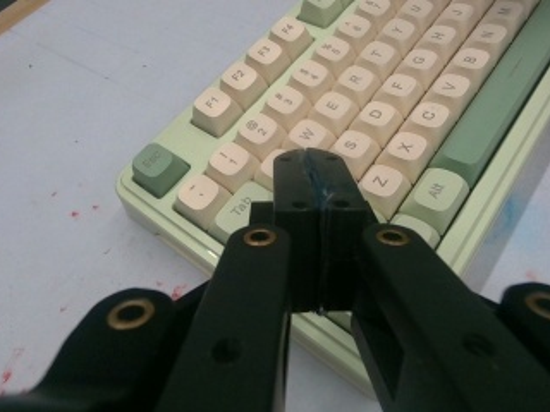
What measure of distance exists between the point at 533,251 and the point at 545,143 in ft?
0.183

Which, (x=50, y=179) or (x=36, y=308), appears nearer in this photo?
(x=36, y=308)

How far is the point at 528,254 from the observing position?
14.2cm

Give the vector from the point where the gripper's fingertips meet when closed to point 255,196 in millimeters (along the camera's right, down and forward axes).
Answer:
(-15, 1, 38)

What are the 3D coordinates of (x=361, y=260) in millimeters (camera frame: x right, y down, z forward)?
(18, 11, 75)

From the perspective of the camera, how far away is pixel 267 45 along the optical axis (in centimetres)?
18.1

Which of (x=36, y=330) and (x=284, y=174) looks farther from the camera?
(x=36, y=330)

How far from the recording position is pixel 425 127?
147mm

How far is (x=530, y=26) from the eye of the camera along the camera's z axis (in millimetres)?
167

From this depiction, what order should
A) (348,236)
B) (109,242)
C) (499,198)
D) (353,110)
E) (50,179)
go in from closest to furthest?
(348,236)
(499,198)
(353,110)
(109,242)
(50,179)

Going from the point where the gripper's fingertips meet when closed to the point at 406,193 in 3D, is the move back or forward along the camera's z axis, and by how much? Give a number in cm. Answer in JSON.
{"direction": "forward", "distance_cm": 3.1}

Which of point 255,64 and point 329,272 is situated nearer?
point 329,272

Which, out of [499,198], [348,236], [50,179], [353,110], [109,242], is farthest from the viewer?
[50,179]

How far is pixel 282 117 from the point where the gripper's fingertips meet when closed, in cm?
6.4

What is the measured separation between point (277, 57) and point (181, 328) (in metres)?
0.148

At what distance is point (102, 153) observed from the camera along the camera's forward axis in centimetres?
22.4

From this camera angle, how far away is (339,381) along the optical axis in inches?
5.24

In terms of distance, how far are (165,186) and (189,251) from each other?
30 millimetres

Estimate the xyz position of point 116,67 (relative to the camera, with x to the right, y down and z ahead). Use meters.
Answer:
(-0.114, -0.099, 0.269)

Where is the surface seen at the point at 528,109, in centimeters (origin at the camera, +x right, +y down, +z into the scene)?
(10.5, -4.0, 15.0)

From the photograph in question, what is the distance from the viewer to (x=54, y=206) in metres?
0.209

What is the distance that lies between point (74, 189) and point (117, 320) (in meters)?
0.178

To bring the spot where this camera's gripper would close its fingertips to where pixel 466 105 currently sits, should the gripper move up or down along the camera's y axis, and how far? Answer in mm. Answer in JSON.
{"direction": "up", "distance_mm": 38}

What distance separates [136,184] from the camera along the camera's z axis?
0.164 metres

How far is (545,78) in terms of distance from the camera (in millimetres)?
156

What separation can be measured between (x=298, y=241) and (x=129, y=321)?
0.039 meters

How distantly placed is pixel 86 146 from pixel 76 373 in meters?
0.209
